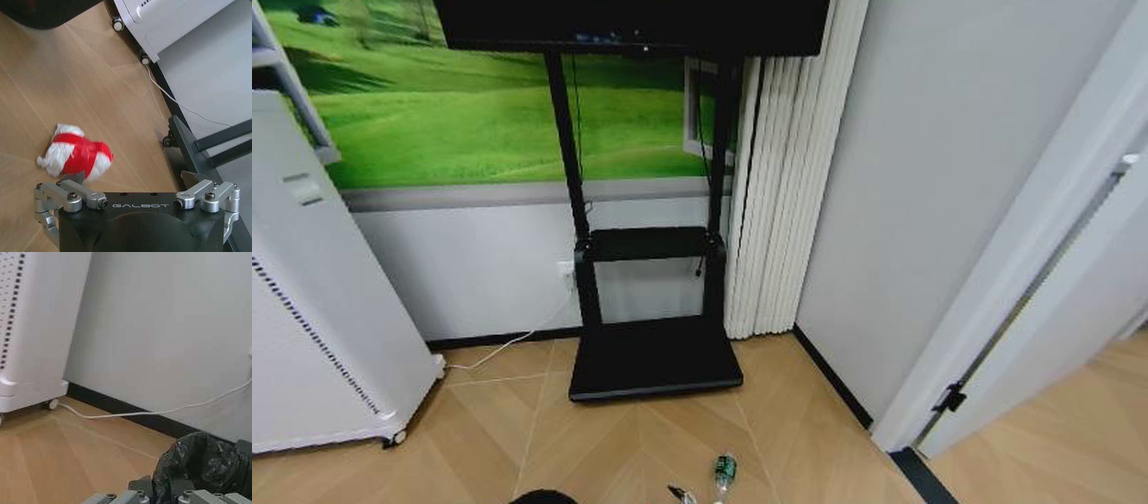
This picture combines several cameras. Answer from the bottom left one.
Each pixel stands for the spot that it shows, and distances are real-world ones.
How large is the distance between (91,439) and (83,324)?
0.473m

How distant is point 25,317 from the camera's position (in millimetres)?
862

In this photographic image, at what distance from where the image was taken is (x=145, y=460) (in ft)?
3.262

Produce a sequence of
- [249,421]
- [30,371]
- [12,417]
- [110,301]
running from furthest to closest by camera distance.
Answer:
[110,301] → [249,421] → [12,417] → [30,371]

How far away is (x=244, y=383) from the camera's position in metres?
1.136

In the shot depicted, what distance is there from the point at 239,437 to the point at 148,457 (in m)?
0.346

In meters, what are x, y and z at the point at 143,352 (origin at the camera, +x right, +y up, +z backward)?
(0.061, 0.089, -1.251)

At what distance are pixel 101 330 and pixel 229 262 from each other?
0.488 meters

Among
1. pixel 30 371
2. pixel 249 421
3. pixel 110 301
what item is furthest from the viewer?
pixel 110 301

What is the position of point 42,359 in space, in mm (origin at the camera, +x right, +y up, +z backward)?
(-227, 50, -988)

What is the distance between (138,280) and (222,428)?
57.9 cm

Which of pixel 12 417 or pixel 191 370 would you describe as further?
pixel 191 370

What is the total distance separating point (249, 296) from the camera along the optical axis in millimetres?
1110

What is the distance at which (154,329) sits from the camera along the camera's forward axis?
1.229m

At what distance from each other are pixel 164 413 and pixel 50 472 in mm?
529

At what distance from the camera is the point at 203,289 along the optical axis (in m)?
1.158

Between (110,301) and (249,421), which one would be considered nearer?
(249,421)

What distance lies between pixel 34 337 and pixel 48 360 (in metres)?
0.118

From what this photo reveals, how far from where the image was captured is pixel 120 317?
1.267 metres

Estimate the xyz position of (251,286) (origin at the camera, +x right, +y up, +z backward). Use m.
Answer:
(0.391, 0.284, -1.105)

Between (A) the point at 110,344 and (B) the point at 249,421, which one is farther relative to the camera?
(A) the point at 110,344

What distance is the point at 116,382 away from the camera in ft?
4.256

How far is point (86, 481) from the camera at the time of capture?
79.7 centimetres
